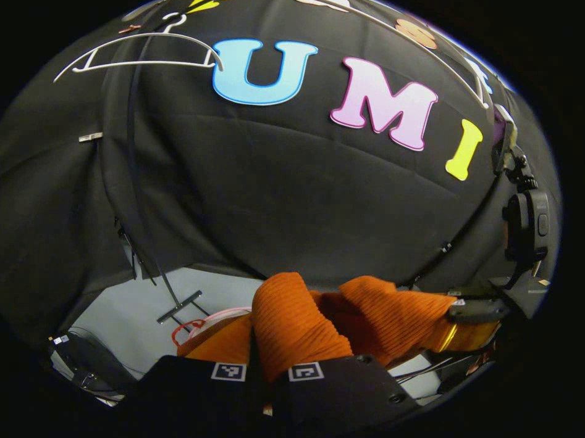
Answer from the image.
I want to know how far the spot at x=413, y=178 is from the camera.
(a) 0.868 m (b) 0.579 m
Answer:
b
I want to know how far the spot at x=241, y=224 is from the camera.
(a) 1.778 m (b) 0.377 m (c) 0.818 m (d) 3.863 m
Answer:
c
I want to know how far the spot at x=120, y=147 is from the camera.
(a) 0.268 m (b) 0.503 m
Answer:
b
I want to know how far the spot at x=381, y=91 is from the camera.
(a) 0.718 m (b) 0.258 m (c) 0.430 m (d) 1.198 m
Answer:
c
I want to know how far the spot at x=174, y=244 is from the camera.
(a) 0.896 m (b) 1.267 m
Answer:
a
I want to know how far the spot at x=102, y=202 is from the camera.
(a) 0.553 m (b) 0.346 m
Answer:
a
How far away does the spot at x=383, y=260 sit from the point where this was shot?
(a) 0.535 m (b) 0.862 m
Answer:
b
